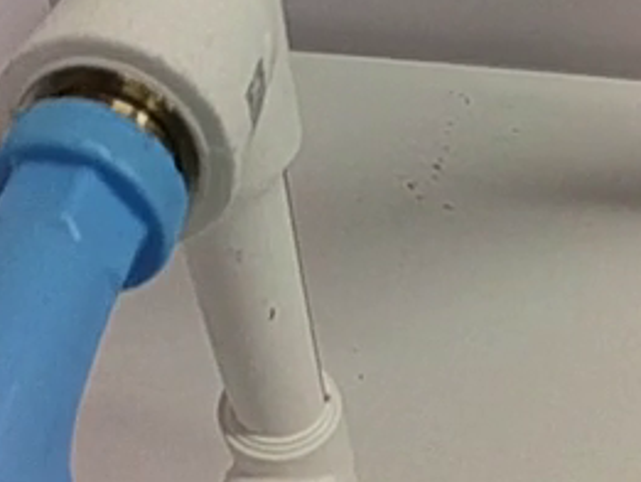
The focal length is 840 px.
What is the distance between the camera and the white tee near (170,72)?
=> 10.8 cm
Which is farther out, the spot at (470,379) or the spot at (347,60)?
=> the spot at (347,60)
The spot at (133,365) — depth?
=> 48.9 cm
